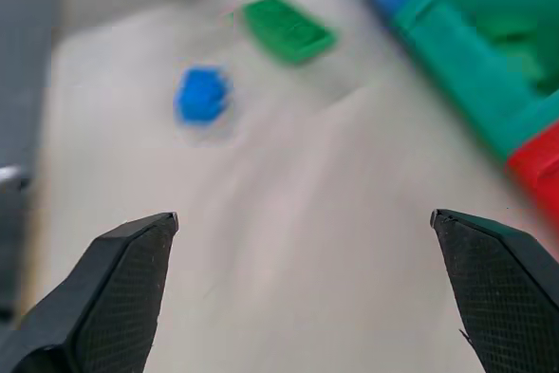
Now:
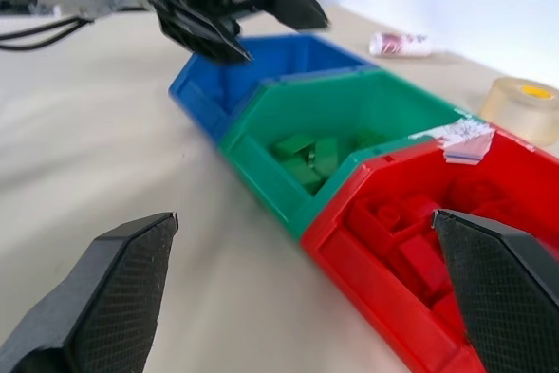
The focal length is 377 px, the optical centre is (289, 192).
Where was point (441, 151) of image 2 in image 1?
out of view
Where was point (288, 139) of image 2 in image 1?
[493, 18]
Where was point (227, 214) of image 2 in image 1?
[392, 109]
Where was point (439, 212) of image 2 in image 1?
on the gripper
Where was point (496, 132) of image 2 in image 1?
out of view
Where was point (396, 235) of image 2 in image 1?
out of view
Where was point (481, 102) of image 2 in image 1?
out of view
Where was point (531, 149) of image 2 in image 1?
out of view
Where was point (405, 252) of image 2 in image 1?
out of view
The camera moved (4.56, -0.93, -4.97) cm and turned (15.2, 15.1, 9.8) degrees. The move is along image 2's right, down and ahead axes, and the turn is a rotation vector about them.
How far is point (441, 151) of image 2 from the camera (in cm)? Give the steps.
Same point in image 1: out of view, so can't triangulate
Depth by eye: about 26.0 cm
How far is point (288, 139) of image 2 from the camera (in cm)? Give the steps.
Same point in image 1: (493, 18)
Lens distortion: small
Corrected for the turn = (493, 18) rotated by (-15.2, -15.1, -9.8) degrees = (349, 119)
Parallax in x = 349 - 288 = 61 px
Pixels from centre = 349 - 289 = 60 px
Depth = (focal length * move right - pixels from centre * move ahead) / parallax = (377 * 4.56 - 60 * (-4.97)) / 61 = (1719.12 - (-298.2)) / 61 = 2017.32 / 61 = 33.1 cm
